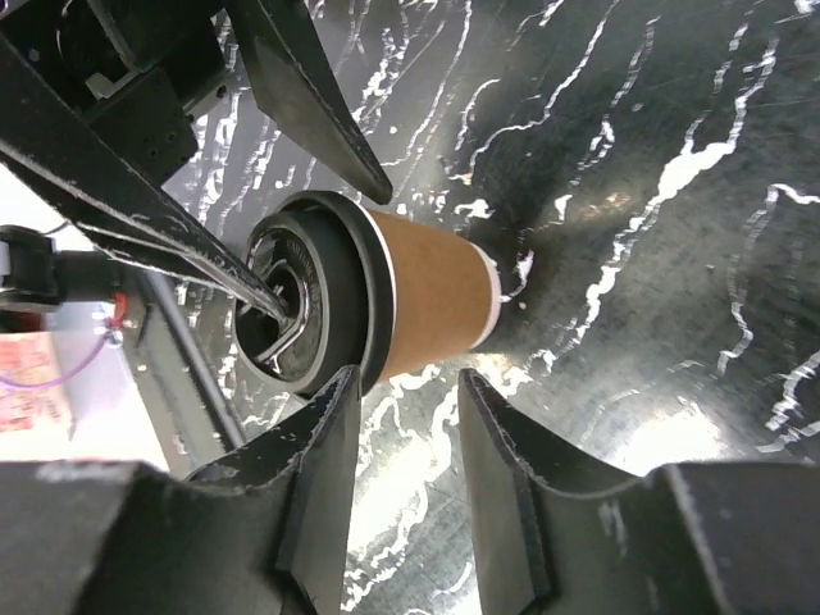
How far would my fingertips travel in a straight line to get to the cup located at (391, 295) in mm?
approximately 42 mm
